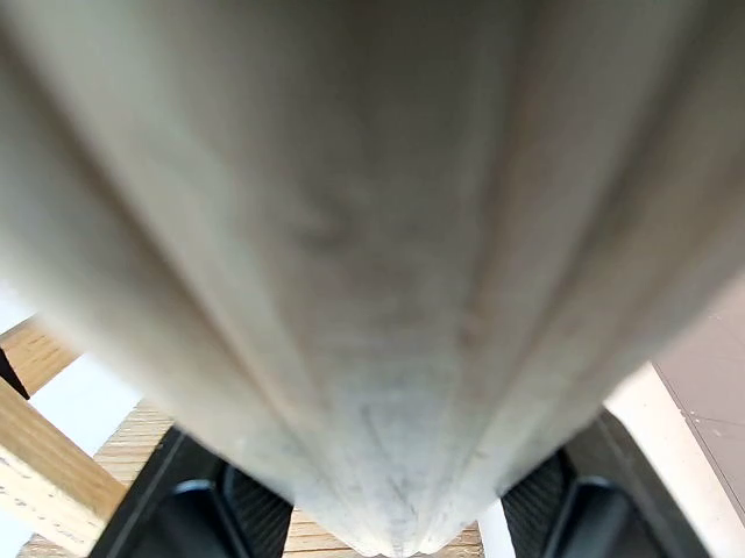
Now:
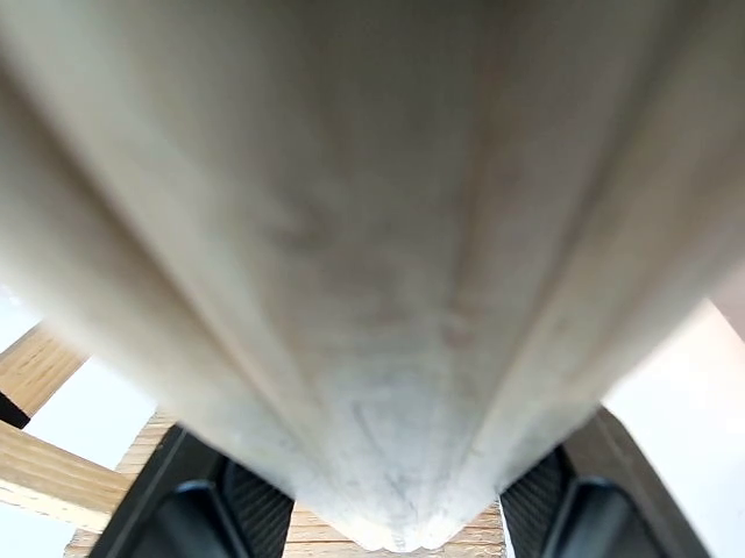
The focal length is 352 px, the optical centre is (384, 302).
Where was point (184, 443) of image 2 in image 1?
on the gripper
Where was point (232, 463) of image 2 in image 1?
on the gripper
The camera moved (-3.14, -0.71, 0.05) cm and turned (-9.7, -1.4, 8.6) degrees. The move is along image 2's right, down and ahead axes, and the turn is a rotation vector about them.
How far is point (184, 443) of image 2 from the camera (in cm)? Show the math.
In image 1: it moves with the camera, so can't triangulate
Depth ≈ 5.7 cm
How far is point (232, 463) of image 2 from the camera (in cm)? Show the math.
In image 1: it moves with the camera, so can't triangulate
Depth ≈ 5.7 cm
